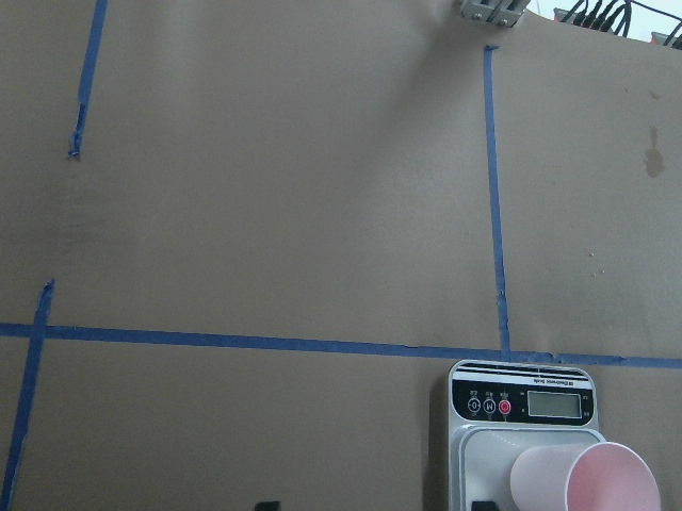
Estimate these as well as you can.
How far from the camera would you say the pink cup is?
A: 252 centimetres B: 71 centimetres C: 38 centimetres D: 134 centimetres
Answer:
C
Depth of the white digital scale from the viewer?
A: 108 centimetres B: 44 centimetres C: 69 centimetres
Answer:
B
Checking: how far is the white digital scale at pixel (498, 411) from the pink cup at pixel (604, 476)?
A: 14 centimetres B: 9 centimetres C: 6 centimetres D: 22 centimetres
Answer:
B
